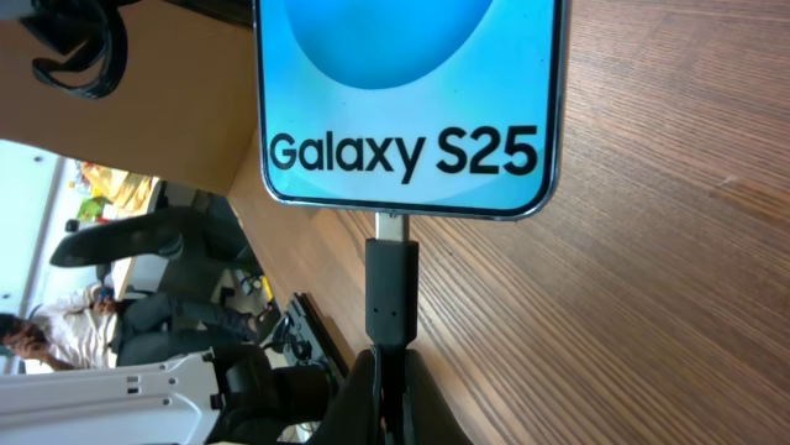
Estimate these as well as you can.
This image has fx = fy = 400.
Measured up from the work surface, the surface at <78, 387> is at 269 mm.
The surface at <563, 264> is 0 mm above the work surface.
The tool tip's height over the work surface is 252 mm.
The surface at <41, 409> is 288 mm above the work surface.
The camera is 321 mm above the work surface.
